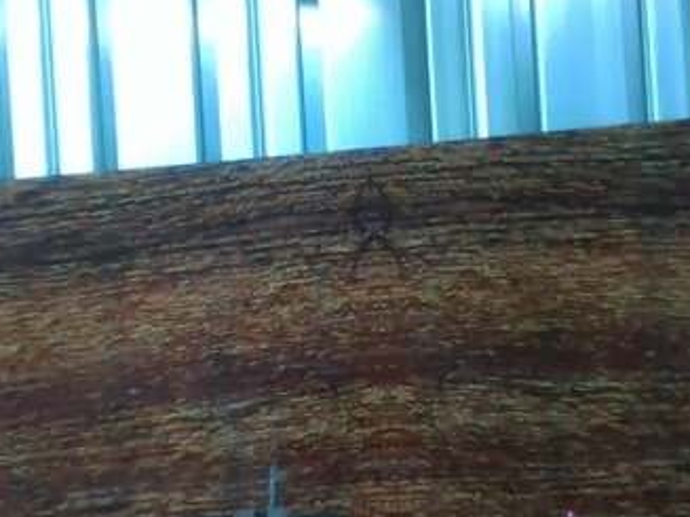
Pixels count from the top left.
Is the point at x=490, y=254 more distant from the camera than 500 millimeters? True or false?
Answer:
false
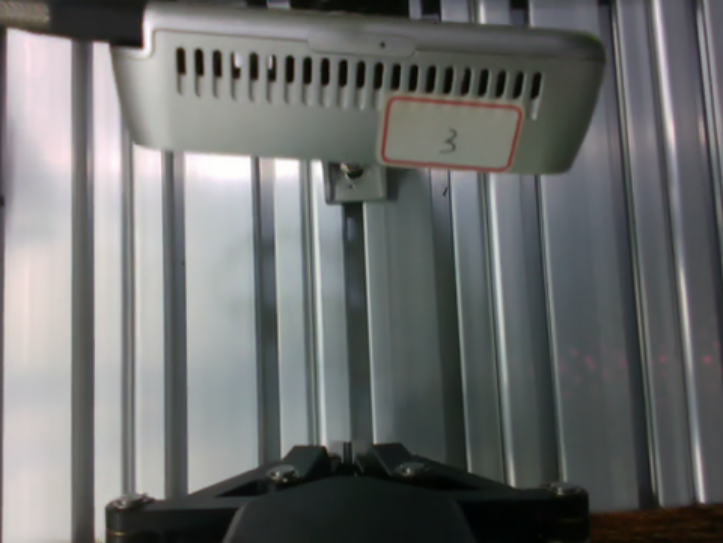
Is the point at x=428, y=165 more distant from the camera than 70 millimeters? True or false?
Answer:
true
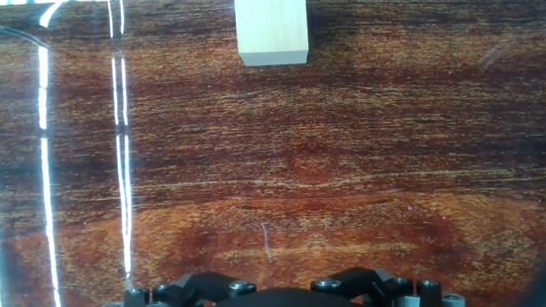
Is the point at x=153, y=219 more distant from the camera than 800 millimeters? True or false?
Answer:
false
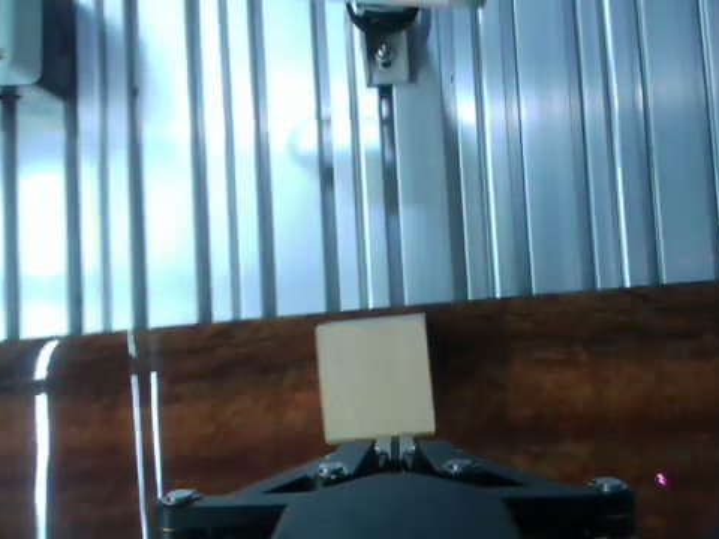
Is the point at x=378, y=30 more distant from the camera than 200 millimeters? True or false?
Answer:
true
